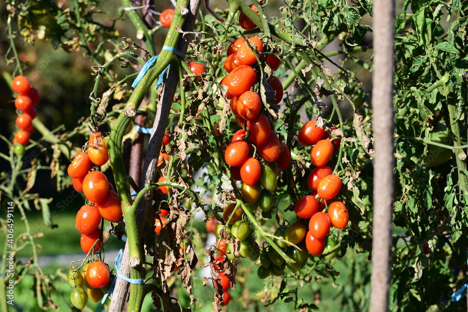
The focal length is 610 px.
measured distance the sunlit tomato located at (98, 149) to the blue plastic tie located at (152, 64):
142 mm.
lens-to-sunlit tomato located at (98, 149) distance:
795 mm.
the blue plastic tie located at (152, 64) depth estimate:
840 mm.
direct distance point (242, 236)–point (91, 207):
209 mm.
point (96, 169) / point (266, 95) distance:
249 mm.
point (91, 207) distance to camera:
825 mm.
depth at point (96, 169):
820 mm.
